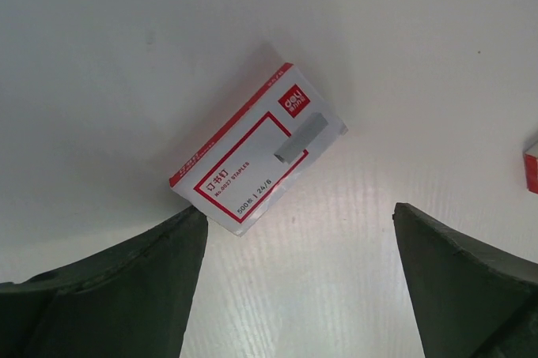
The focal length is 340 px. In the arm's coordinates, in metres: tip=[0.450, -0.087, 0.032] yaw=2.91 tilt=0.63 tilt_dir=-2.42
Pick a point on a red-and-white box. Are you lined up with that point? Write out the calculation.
Red-and-white box: at (282, 129)
Spot straight below the gripper: (284, 192)
Offset right in the picture: about -0.005 m
Offset up in the picture: about 0.036 m
Picture right, in the arm's axes = (cos(yaw), sin(yaw)) = (cos(2.91), sin(2.91)) = (-0.973, 0.230)
Picture up, in the arm's axes = (-sin(yaw), cos(yaw)) = (-0.230, -0.973)
Move = offset right * picture right + offset up * picture up = -0.005 * (-0.973, 0.230) + 0.036 * (-0.230, -0.973) = (-0.003, -0.036) m
Goal = tip + move = (0.450, -0.087) + (-0.003, -0.036) = (0.447, -0.123) m
Length of the move = sqrt((-0.003)^2 + (-0.036)^2) = 0.036 m
Lined up (within 0.02 m)? 0.036 >= 0.02, so no
